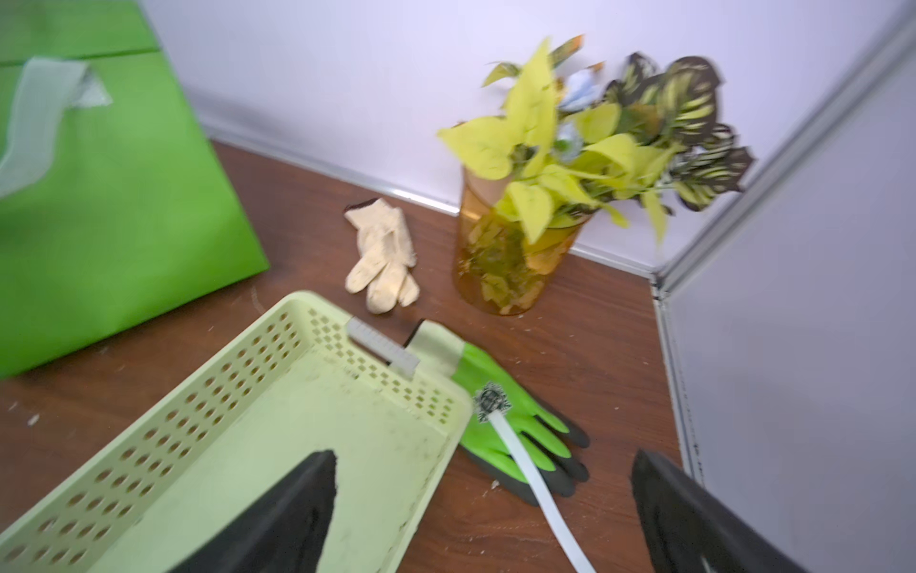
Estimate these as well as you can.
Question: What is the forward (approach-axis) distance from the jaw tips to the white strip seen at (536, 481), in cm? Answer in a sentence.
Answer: The forward offset of the white strip seen at (536, 481) from the gripper's fingertips along the gripper's pointing direction is 14.8 cm.

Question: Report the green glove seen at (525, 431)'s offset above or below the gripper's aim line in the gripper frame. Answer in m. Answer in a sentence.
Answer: The up/down offset of the green glove seen at (525, 431) from the tool axis, in the gripper's frame, is 0.204 m down.

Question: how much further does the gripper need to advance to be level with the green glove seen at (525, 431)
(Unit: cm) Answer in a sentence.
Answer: Along where the gripper points, the separation between its tips and the green glove seen at (525, 431) is 19.0 cm.

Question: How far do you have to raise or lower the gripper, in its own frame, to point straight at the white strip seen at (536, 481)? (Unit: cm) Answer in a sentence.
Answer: The gripper's vertical error to the white strip seen at (536, 481), expressed in its own frame, is 22.2 cm down.

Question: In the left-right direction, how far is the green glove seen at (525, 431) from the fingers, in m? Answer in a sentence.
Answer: To be in line with the green glove seen at (525, 431), the fingertips should slide 0.061 m right.

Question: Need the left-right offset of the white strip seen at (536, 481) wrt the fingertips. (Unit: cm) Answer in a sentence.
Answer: Seen from the wrist camera, the white strip seen at (536, 481) is offset from the fingertips by 6.6 cm right.

